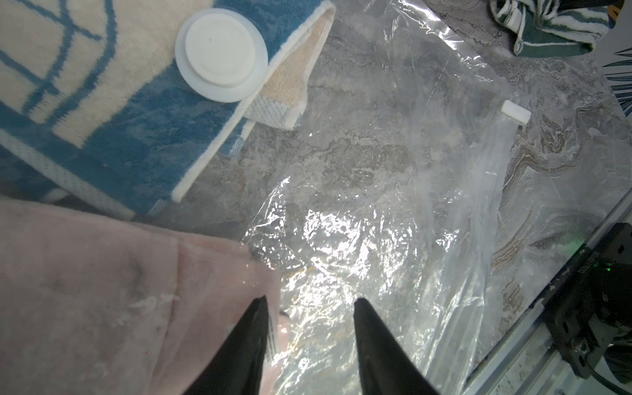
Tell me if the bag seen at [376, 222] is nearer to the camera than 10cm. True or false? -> False
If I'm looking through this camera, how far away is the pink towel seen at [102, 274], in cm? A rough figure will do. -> ~11cm
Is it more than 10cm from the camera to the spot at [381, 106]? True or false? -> True
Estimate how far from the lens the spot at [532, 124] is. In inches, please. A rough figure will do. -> ~11in
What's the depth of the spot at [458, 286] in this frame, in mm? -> ~210mm
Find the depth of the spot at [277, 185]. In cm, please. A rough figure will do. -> ~17cm
